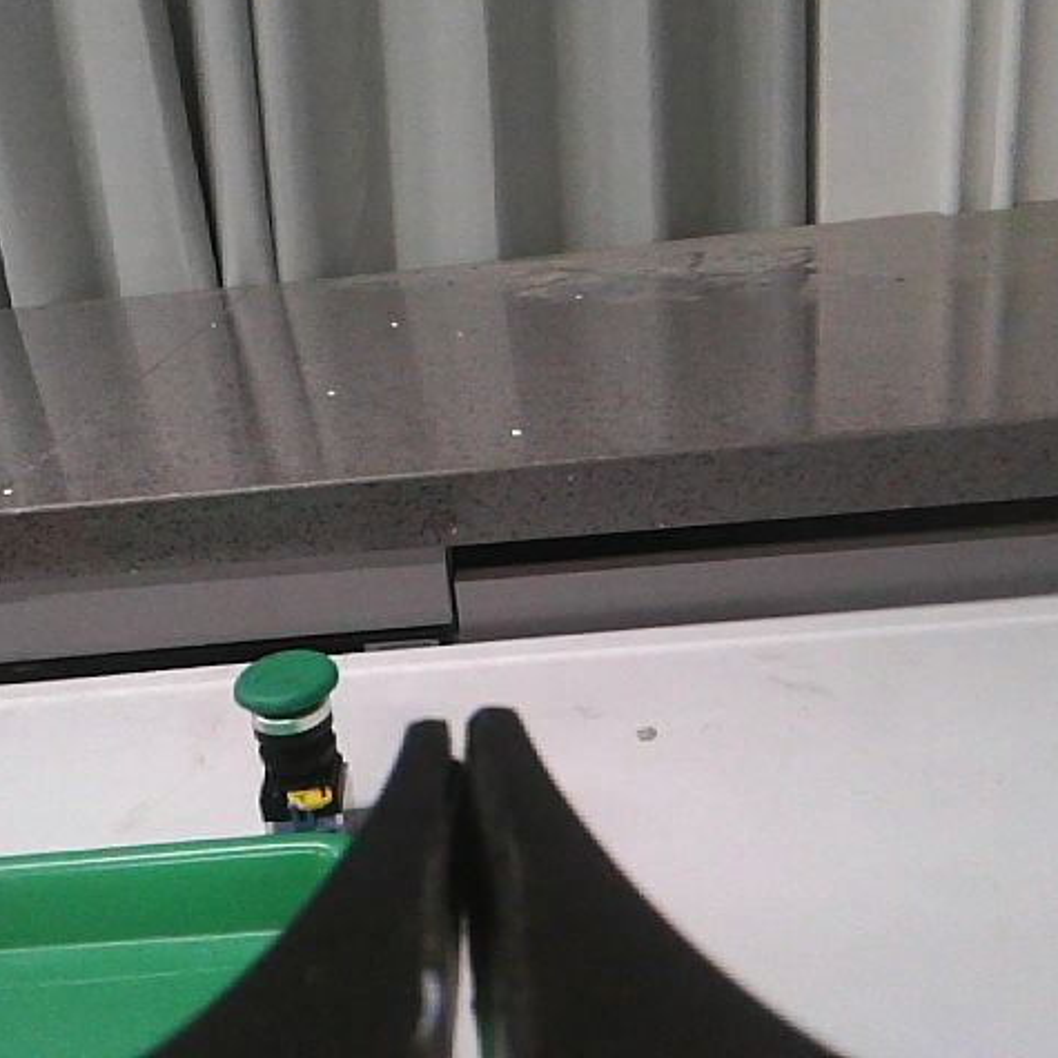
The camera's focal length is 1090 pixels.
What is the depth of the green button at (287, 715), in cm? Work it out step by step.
Physical size ≈ 6.5 cm
Opposite edges: (283, 650), (296, 828)
Size in pixels = √((296 - 283)² + (828 - 650)²) = 178 px
Depth = focal length · physical size / size in pixels = 1090 · 6.5 / 178 = 39.8 cm
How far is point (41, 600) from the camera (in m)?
0.569
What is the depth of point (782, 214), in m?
1.091
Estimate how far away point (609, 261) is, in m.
1.030
